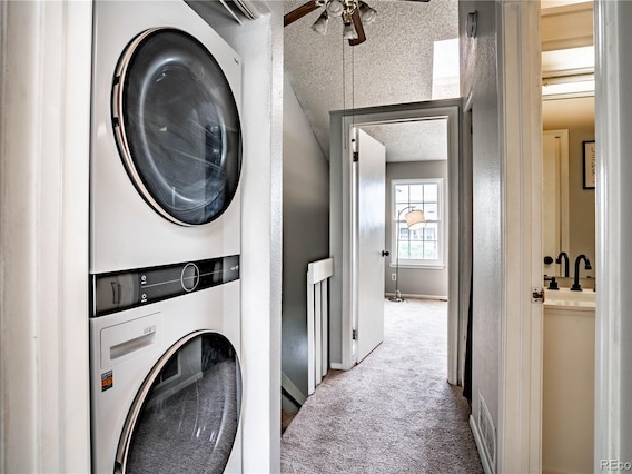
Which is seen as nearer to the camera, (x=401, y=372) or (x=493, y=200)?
(x=493, y=200)

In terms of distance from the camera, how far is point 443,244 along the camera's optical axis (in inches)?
225

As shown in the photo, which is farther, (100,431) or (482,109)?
(482,109)

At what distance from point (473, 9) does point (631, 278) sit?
1.98 metres

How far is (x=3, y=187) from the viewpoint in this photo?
457mm

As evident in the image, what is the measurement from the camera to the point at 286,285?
7.21ft

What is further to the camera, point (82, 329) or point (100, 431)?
point (100, 431)

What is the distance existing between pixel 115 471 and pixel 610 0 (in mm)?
1193

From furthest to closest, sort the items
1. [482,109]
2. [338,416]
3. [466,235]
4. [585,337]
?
[466,235] → [338,416] → [482,109] → [585,337]

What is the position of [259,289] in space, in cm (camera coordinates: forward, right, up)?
(126, -20, -19)

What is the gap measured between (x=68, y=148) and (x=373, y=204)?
120 inches

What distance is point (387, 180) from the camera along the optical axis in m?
5.96

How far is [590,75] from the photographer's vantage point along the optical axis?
1.82 metres

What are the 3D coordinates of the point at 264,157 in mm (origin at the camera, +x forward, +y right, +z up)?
(1267, -186, 286)

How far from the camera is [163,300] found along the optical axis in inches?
34.9

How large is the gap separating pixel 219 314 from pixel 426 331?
3422 millimetres

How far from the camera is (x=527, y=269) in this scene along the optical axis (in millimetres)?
1357

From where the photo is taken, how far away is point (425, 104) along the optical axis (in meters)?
2.90

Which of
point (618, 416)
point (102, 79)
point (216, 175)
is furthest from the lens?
point (216, 175)

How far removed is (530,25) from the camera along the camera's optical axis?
134 cm

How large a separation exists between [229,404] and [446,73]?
3.22m

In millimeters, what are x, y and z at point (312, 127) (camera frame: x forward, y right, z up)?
(3351, -37, 1043)

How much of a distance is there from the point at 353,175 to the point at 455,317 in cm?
142
